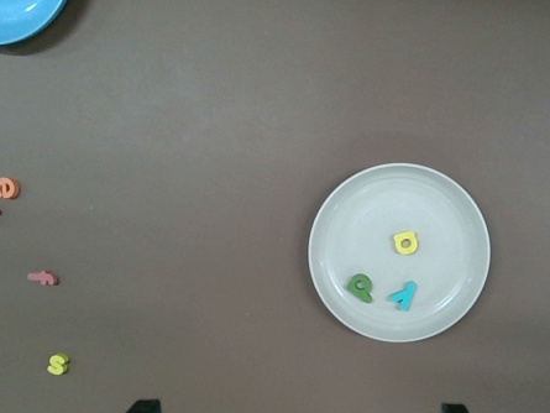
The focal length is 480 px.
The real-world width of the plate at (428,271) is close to 20 cm.
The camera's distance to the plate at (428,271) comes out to 54 cm.
